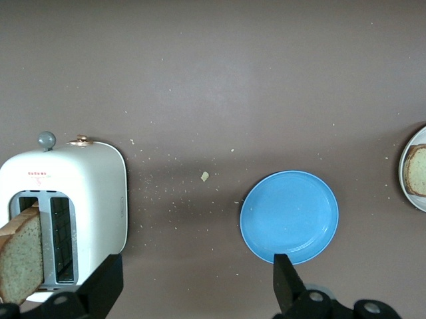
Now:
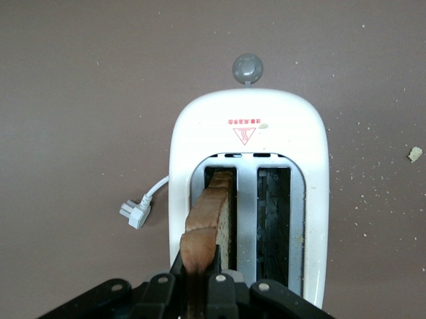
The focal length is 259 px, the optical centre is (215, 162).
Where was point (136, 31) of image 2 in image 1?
[6, 80]
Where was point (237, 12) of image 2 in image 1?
[83, 73]
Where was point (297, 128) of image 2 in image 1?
[69, 177]
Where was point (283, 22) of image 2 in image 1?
[116, 83]
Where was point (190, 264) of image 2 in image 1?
moved
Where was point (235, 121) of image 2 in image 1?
[32, 173]
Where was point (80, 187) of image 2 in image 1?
out of view
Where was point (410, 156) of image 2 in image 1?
[201, 177]
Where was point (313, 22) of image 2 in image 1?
[136, 85]
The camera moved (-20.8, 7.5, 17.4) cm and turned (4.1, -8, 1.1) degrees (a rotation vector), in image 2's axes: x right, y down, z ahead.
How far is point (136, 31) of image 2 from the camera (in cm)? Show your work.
Match in image 1: (6, 80)
Lens distortion: small
Without the rotation = (6, 80) rotated by (-4.1, 8, -1.1) degrees = (62, 110)
Shift in y = 110 - 31 = 79 px
Pixels from centre = 110 - 162 = -52 px
Depth = (focal length * move down - pixels from centre * move ahead) / shift = (259 * 7.5 - (-52) * 17.4) / 79 = (1942.5 - (-904.8)) / 79 = 2847.3 / 79 = 36.0 cm
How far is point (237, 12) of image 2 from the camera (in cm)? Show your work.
Match in image 1: (83, 73)
Lens distortion: small
Without the rotation = (83, 73) rotated by (-4.1, 8, -1.1) degrees = (127, 100)
Shift in x = 127 - 237 = -110 px
Pixels from centre = 127 - 215 = -88 px
Depth = (focal length * move right - pixels from centre * move ahead) / shift = (259 * (-20.8) - (-88) * 17.4) / (-110) = (-5387.2 - (-1531.2)) / (-110) = -3856 / (-110) = 35.1 cm
